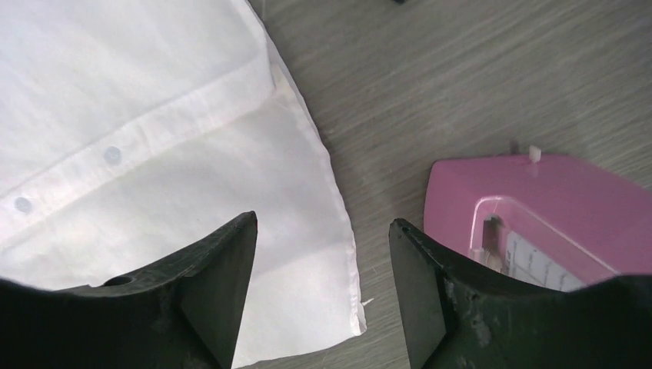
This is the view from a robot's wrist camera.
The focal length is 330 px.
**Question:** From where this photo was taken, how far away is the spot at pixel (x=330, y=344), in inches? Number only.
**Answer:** 11.2

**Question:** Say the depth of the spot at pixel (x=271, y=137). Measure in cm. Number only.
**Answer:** 23.5

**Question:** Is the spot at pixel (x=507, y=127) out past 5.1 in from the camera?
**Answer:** Yes

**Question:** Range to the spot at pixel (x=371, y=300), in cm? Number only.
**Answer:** 27.1

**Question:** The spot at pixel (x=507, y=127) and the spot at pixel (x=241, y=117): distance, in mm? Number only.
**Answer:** 185

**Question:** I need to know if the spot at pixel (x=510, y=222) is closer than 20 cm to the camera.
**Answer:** Yes

